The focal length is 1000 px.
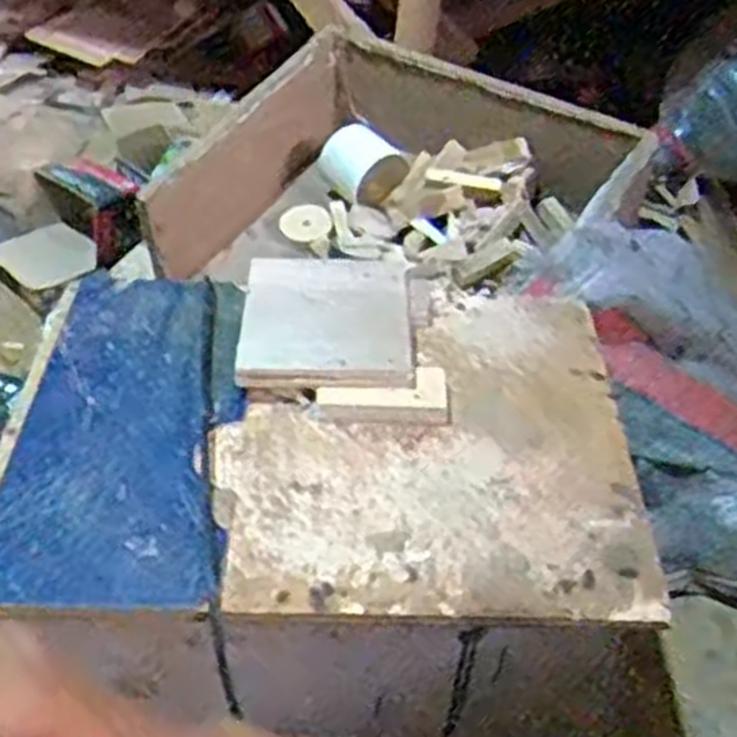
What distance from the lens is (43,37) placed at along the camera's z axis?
1694 mm

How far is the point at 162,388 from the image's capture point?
0.754 meters

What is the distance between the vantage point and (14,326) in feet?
3.911

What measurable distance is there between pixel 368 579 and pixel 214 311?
0.298m

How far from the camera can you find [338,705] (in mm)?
794

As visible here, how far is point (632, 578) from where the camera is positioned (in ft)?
2.112

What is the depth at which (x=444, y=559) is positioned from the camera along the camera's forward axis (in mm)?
649

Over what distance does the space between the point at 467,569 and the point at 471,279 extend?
50.8 centimetres

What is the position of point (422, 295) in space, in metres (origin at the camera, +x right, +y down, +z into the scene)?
(0.046, -0.062, 0.845)

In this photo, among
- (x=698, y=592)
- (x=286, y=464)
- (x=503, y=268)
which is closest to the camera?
(x=286, y=464)

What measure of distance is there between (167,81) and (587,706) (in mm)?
1332

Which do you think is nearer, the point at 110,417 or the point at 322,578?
the point at 322,578

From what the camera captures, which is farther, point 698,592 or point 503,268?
point 503,268

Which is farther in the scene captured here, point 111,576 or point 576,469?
point 576,469

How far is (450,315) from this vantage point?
842mm

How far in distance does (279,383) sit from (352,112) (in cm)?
71.2

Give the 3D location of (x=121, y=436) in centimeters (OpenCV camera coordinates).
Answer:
(-17.5, 4.8, 71.8)

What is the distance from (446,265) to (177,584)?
60.1 centimetres

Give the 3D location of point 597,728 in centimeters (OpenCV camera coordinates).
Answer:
(17.6, 27.6, 77.3)

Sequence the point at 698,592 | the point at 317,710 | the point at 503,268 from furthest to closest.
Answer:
the point at 503,268
the point at 698,592
the point at 317,710

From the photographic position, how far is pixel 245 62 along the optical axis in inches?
67.79

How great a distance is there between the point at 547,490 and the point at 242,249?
64.2cm

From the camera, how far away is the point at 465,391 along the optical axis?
77.6cm
